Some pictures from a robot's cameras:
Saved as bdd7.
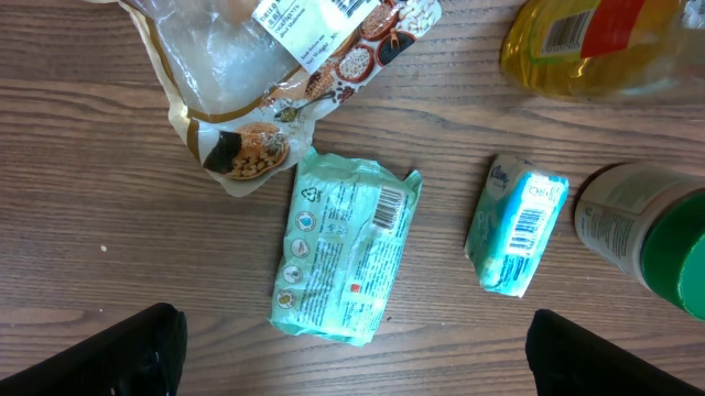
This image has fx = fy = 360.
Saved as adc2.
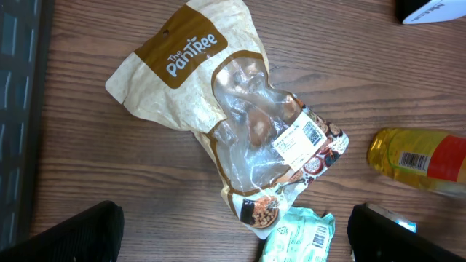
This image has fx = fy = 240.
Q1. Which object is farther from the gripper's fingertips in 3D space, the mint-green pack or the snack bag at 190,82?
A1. the mint-green pack

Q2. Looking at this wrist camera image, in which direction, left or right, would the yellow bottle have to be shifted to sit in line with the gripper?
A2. left

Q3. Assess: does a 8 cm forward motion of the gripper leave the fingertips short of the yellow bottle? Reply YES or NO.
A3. YES

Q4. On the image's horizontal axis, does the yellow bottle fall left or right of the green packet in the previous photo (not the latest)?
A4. right

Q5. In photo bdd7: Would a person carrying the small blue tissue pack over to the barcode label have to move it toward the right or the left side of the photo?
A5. left

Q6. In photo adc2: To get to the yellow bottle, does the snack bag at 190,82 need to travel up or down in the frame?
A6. down

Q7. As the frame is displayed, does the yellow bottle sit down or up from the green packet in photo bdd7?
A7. up

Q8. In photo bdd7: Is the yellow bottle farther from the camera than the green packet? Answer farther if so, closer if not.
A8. closer

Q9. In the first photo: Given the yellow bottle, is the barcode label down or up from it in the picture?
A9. down

